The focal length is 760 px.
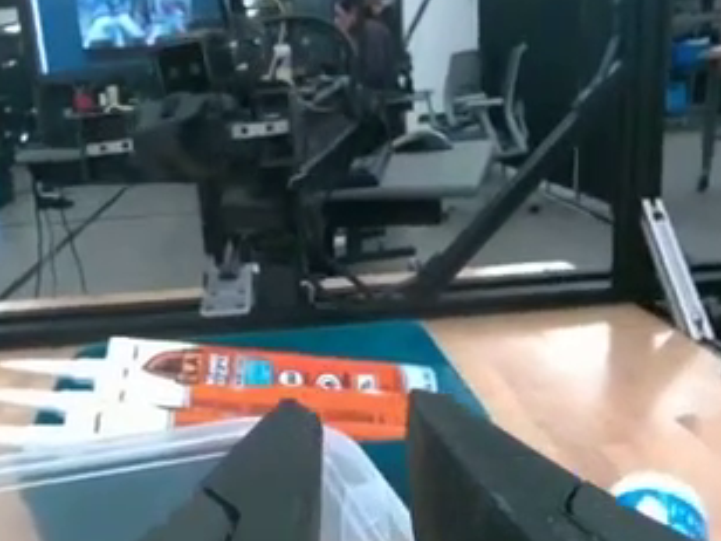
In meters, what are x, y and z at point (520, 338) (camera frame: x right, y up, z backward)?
(0.153, -0.066, -0.757)

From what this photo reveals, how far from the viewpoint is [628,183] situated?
0.801 meters

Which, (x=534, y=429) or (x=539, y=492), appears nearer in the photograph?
(x=539, y=492)

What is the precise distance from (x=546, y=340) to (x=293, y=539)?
2.319 feet

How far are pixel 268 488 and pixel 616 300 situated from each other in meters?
0.824

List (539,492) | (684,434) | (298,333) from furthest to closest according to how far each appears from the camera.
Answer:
1. (298,333)
2. (684,434)
3. (539,492)

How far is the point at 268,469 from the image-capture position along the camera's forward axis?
7.8cm

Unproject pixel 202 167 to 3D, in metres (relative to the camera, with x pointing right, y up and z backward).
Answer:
(-0.120, 0.077, -0.563)

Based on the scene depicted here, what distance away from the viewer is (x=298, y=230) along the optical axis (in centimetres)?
74.8

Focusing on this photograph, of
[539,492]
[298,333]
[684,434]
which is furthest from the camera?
[298,333]

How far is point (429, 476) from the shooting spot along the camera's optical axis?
9.2 centimetres

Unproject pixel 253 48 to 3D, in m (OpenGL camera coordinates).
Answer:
(-0.090, 0.185, -0.626)

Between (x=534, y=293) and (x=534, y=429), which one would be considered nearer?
(x=534, y=429)

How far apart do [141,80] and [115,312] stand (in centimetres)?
69.7

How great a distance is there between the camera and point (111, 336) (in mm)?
771

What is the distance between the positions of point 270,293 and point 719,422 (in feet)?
1.361

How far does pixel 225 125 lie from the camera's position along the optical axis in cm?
56.7

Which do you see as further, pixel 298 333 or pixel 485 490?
pixel 298 333

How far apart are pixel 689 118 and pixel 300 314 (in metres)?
4.410

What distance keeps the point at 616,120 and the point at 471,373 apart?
31.4cm

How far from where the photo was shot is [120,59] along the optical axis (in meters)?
1.326

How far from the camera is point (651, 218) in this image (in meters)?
0.799

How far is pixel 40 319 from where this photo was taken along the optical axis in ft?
2.648
